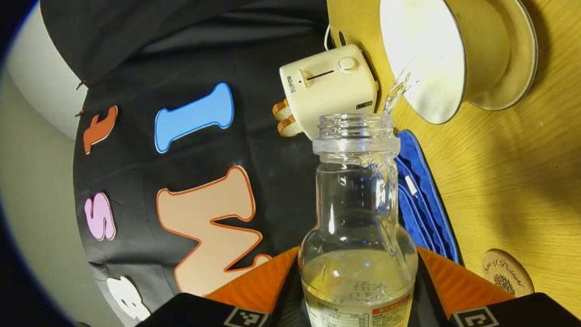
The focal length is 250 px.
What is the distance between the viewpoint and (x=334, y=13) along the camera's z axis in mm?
491

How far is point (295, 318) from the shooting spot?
10.0cm

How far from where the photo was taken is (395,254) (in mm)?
97

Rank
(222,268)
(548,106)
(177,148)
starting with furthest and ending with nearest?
(177,148) → (222,268) → (548,106)

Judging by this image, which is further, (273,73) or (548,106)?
(273,73)

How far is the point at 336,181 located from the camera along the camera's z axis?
0.335 feet

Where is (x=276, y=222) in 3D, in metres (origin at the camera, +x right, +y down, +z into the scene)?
(-0.037, 0.146, 0.544)

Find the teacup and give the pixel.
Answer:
[435,46]

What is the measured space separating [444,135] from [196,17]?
83.6 cm

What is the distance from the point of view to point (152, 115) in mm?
707

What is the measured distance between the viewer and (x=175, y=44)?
747mm

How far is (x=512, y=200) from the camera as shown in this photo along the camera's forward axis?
147 millimetres

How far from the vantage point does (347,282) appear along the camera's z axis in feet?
0.312

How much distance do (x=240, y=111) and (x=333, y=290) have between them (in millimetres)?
596

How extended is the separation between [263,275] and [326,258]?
35 millimetres

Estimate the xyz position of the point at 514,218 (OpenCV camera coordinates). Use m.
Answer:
(0.189, 0.061, 0.149)

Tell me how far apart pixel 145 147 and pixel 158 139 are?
5.6cm

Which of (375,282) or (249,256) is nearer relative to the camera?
(375,282)

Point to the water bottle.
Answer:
[358,253]
